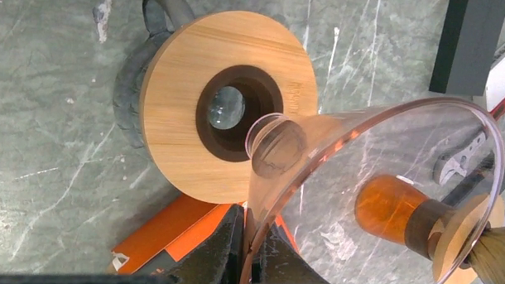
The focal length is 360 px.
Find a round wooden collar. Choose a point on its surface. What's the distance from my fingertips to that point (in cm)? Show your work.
Where the fingertips would meet: at (253, 213), depth ~ 14.9 cm
Round wooden collar: at (233, 49), depth ~ 20.7 cm
Forward = object depth - fingertip depth = 20.7 - 14.9 = 5.8 cm
Right of the fingertips ~ -1.4 cm
Down from the fingertips ~ -8.8 cm
Distance = sqrt(forward**2 + right**2 + down**2) = sqrt(5.8**2 + (-1.4)**2 + (-8.8)**2) = 10.6 cm
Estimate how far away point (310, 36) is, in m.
0.361
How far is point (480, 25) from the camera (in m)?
0.467
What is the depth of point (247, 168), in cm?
23.8
